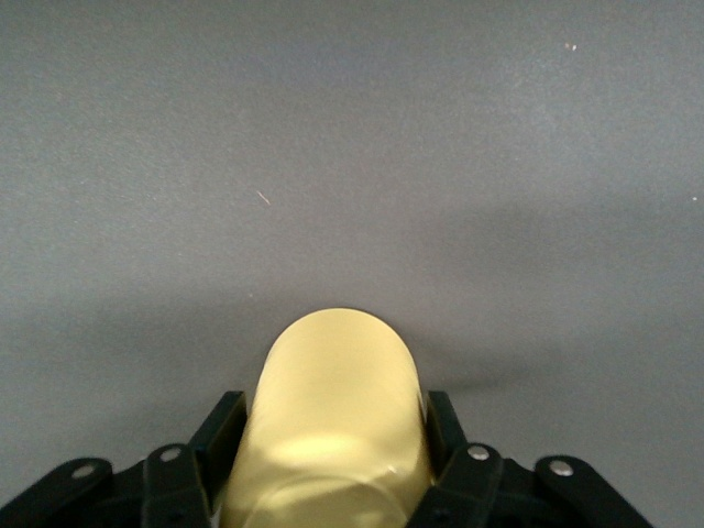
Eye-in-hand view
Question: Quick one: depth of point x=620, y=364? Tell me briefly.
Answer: Close to 18.7 centimetres.

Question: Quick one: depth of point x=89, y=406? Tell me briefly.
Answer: Close to 18.3 centimetres.

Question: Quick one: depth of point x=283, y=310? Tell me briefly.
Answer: Close to 17.9 centimetres.

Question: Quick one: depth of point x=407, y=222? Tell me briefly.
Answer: Close to 17.6 centimetres.

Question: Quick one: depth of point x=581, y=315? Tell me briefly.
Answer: Close to 18.3 centimetres.

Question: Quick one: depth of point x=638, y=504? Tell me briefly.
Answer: Close to 19.7 centimetres.

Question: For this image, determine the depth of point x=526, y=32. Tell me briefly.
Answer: Somewhere near 16.7 centimetres.

